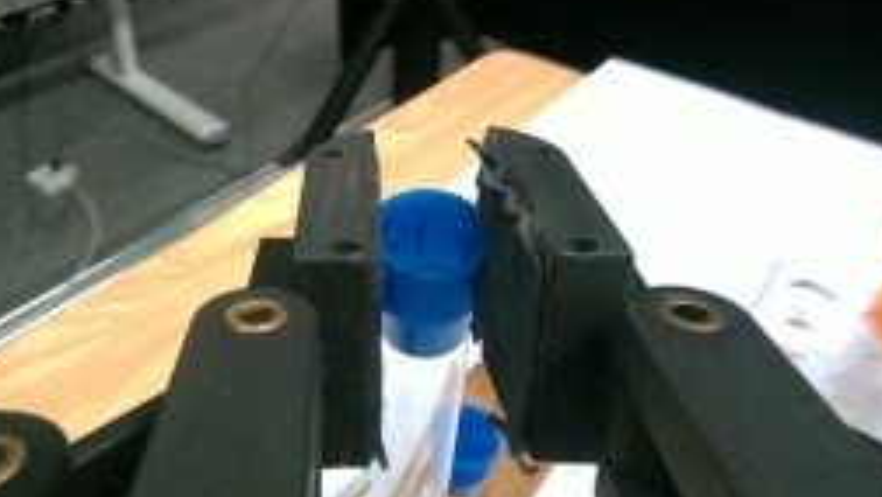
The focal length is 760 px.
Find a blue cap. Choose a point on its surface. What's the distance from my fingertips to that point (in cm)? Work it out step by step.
Where the fingertips would meet: pixel (426, 216), depth ≈ 11.2 cm
Blue cap: pixel (432, 218), depth ≈ 9.6 cm
Ahead = object depth − fingertip depth = 9.6 − 11.2 = -1.6 cm
Right of the fingertips ≈ -0.1 cm
Down from the fingertips ≈ -0.1 cm
Straight-line distance = √(ahead² + right² + down²) = √((-1.6)² + (-0.1)² + (-0.1)²) = 1.6 cm
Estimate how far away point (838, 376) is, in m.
0.24
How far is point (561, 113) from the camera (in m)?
0.52
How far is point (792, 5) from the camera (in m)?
0.99
